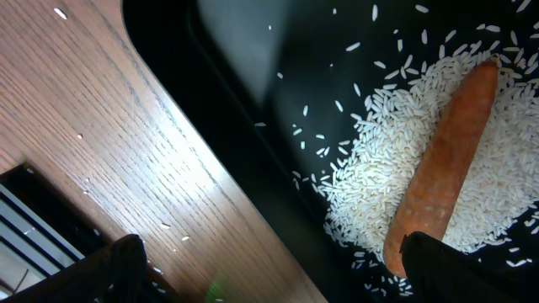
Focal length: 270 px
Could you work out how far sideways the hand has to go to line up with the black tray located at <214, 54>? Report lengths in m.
left 0.030
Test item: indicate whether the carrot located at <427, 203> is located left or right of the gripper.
right
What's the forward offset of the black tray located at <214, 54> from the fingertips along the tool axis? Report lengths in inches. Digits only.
3.3
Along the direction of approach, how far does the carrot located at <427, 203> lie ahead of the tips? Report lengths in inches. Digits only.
1.8
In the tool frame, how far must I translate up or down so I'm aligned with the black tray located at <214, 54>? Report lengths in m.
up 0.055
